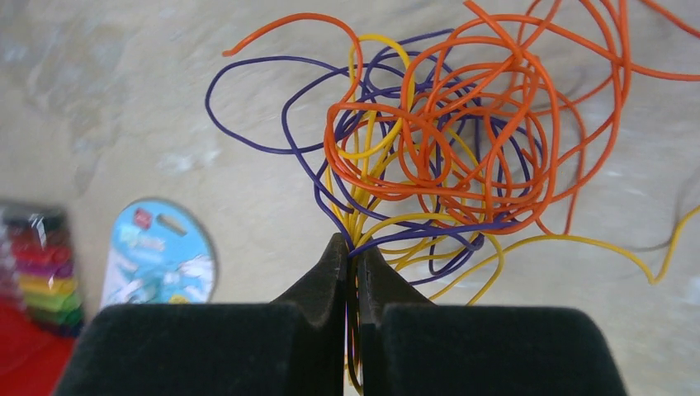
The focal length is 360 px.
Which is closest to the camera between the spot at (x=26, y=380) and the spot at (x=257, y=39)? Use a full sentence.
Measured from the camera, the closer of the spot at (x=26, y=380) and the spot at (x=257, y=39) is the spot at (x=257, y=39).
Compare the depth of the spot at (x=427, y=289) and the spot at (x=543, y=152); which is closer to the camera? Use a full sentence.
In the comparison between the spot at (x=427, y=289) and the spot at (x=543, y=152), the closer to the camera is the spot at (x=543, y=152).
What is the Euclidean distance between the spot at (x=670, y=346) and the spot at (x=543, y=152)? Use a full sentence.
The spot at (x=670, y=346) and the spot at (x=543, y=152) are 12.0 cm apart.
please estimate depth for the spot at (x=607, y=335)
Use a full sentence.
The distance from the camera to the spot at (x=607, y=335) is 18.3 cm.
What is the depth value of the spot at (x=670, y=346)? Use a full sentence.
Judging by eye, the spot at (x=670, y=346) is 17.7 cm from the camera.
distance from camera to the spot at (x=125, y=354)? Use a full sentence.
From where the picture was taken, the spot at (x=125, y=354) is about 3.1 cm away.
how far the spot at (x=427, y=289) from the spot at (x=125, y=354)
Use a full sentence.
The real-world distance between the spot at (x=427, y=289) and the spot at (x=125, y=354) is approximately 18.2 cm.
